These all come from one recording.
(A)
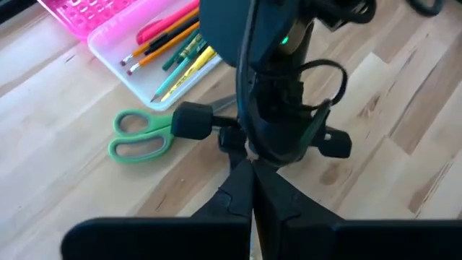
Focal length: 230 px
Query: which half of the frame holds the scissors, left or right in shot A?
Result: left
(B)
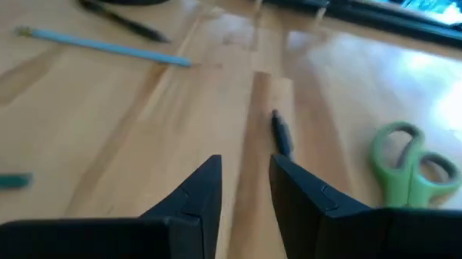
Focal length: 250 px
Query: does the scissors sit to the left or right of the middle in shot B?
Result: right
